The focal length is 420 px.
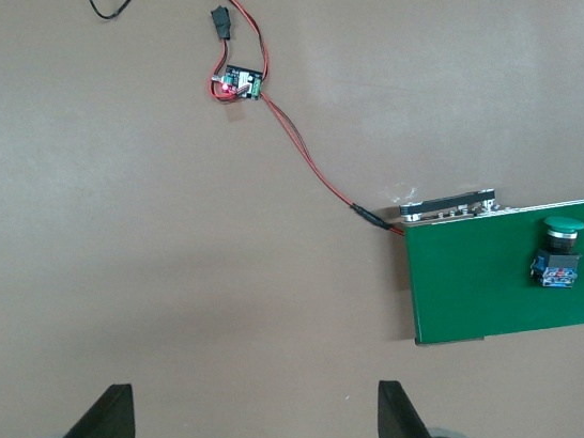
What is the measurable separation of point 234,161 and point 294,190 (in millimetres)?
90

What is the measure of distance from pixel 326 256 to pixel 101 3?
451 mm

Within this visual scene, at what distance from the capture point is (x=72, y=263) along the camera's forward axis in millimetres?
591

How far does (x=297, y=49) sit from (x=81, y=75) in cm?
29.3

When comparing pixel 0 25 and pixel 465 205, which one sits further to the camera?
pixel 0 25

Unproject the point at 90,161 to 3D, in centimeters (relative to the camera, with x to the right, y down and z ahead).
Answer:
(-28.1, -8.0, 57.3)

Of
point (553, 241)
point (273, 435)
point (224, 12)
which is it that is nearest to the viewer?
point (553, 241)

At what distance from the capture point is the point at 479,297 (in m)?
0.499

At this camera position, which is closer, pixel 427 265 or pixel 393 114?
pixel 427 265

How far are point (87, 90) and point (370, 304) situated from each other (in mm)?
488

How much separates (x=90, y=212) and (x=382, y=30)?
0.464 meters

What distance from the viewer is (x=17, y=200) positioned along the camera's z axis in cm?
58.4

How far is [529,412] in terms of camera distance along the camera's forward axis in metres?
0.587

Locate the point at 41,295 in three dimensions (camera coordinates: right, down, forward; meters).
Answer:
(-0.372, 0.113, 0.599)

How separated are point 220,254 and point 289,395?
23.2 centimetres

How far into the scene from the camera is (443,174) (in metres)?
0.553

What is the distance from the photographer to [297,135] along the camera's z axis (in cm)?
55.6

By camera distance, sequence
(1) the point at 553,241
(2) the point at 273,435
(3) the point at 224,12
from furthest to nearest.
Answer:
(2) the point at 273,435 > (3) the point at 224,12 > (1) the point at 553,241

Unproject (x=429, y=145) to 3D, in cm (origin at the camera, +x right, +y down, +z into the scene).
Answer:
(18.0, -9.6, 55.0)

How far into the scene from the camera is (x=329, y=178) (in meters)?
0.561

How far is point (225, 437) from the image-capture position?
61.3 centimetres

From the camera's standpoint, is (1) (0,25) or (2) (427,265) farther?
(1) (0,25)

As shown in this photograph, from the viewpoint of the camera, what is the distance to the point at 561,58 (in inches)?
20.89
